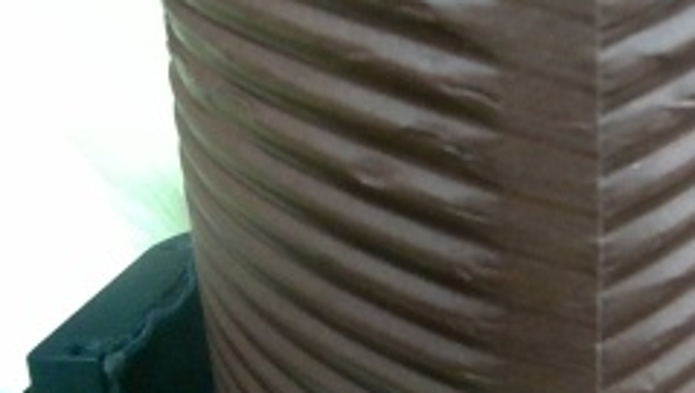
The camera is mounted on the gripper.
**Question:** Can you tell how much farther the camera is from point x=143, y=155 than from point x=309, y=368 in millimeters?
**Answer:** 218

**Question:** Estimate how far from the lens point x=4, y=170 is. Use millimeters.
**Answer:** 231

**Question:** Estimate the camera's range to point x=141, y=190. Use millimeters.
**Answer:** 251

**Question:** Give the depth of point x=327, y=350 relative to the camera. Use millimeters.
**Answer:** 52

